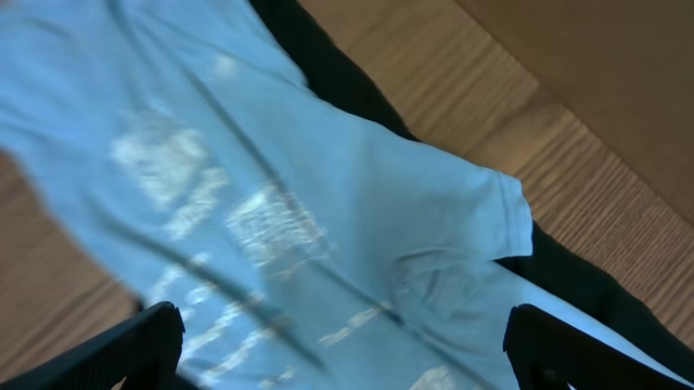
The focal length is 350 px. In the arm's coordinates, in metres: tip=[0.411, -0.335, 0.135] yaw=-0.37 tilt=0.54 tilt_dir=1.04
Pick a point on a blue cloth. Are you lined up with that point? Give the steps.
Blue cloth: pixel (315, 231)
Spot straight below the gripper: (324, 269)
Error right in the picture: about -0.006 m
Error up in the picture: about 0.024 m
Picture right, in the arm's axes = (cos(yaw), sin(yaw)) = (cos(-0.37), sin(-0.37)) = (0.932, -0.362)
Picture up, in the arm's axes = (-sin(yaw), cos(yaw)) = (0.362, 0.932)
Move = error right * picture right + error up * picture up = -0.006 * (0.932, -0.362) + 0.024 * (0.362, 0.932) = (0.003, 0.025) m
Target = tip + move = (0.411, -0.335) + (0.003, 0.025) = (0.414, -0.310) m
Length of the move = sqrt(0.003^2 + 0.025^2) = 0.025 m
Lined up (within 0.02 m)? 0.025 >= 0.02, so no
